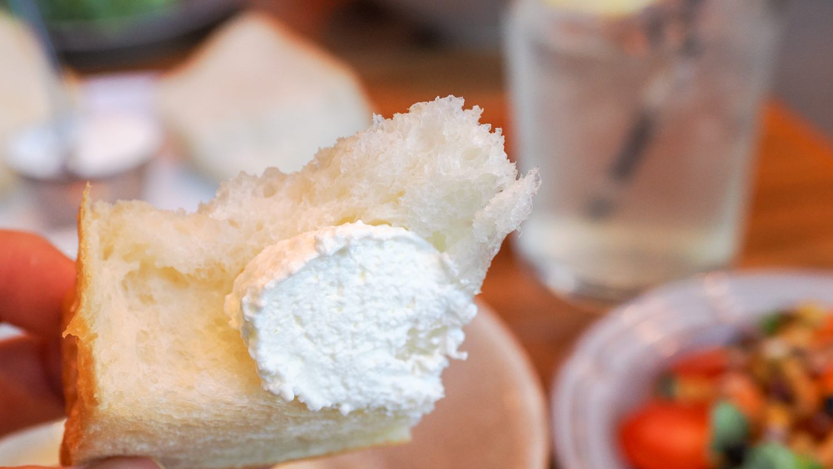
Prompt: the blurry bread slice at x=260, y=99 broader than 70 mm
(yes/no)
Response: Yes

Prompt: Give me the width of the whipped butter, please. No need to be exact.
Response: 36 mm

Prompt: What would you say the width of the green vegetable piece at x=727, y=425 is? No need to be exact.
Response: 12 mm

